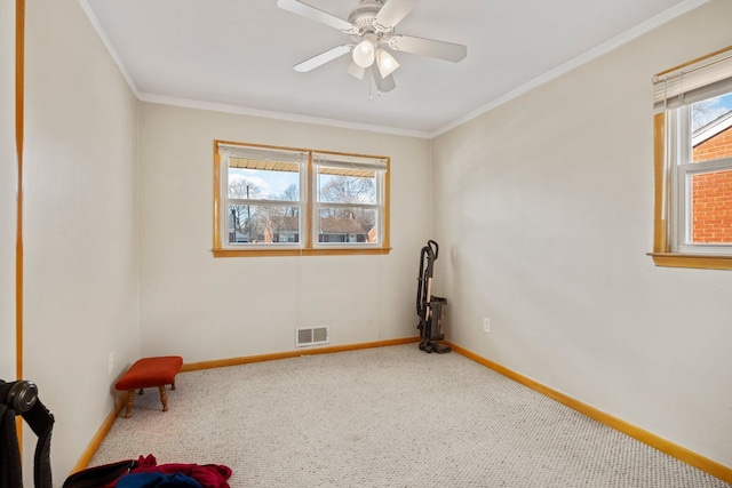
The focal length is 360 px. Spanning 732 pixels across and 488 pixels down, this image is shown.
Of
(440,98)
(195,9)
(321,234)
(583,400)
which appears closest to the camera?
(195,9)

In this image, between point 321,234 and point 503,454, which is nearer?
point 503,454

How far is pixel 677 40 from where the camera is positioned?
207 centimetres

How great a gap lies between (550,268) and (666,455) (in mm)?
1344

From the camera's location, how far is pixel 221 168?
360cm

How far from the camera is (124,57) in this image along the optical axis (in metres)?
2.61

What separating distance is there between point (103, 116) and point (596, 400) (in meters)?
3.87

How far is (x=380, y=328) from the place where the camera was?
14.0ft

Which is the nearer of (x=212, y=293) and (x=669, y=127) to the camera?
(x=669, y=127)

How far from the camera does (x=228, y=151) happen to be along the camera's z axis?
359 cm

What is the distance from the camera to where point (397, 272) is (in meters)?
4.35

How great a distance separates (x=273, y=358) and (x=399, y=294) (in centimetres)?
162

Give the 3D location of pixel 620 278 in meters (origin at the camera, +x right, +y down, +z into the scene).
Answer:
(1.70, 0.23, 2.38)

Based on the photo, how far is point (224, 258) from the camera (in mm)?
3592

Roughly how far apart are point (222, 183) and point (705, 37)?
375 cm

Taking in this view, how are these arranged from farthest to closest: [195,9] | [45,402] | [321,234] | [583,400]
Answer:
[321,234]
[583,400]
[195,9]
[45,402]

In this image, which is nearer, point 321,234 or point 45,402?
point 45,402

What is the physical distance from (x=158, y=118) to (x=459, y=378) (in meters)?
3.70

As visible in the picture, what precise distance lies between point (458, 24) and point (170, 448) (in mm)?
3151

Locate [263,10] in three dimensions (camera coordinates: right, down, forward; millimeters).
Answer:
(-595, -1356, 2066)

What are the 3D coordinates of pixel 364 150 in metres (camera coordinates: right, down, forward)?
(-0.02, -1.10, 4.19)

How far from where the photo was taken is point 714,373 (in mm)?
1920

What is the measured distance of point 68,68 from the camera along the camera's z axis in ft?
5.86
